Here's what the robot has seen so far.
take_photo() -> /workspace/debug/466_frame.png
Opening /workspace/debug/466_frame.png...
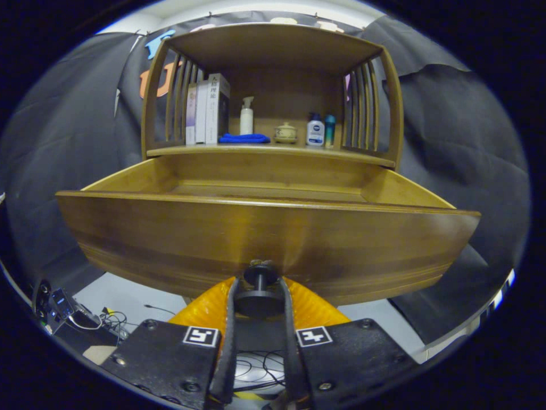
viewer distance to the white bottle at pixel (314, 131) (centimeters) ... 57.2
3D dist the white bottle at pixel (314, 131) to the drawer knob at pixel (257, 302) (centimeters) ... 61.3
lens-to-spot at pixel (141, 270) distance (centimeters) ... 13.6
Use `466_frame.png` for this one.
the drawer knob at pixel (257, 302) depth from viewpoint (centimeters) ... 10.1
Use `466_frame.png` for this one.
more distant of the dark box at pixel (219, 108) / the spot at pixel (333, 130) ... spot at pixel (333, 130)
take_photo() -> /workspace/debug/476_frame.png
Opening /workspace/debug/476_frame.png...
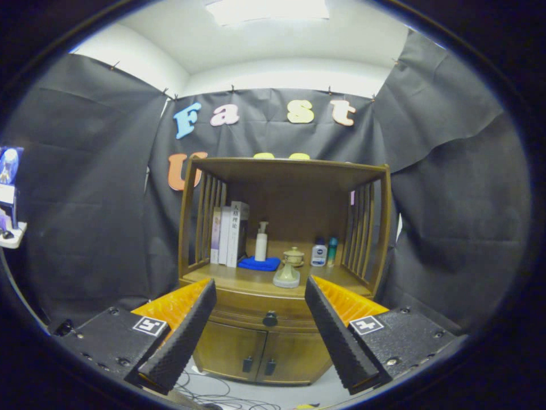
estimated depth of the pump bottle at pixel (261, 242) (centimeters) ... 72.0
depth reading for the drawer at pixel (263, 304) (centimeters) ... 39.4
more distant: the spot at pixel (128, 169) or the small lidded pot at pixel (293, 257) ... spot at pixel (128, 169)
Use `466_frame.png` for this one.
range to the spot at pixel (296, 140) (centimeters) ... 56.5
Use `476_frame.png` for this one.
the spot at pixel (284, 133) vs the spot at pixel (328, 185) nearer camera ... spot at pixel (328, 185)
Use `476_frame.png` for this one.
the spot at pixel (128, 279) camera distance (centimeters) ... 85.1
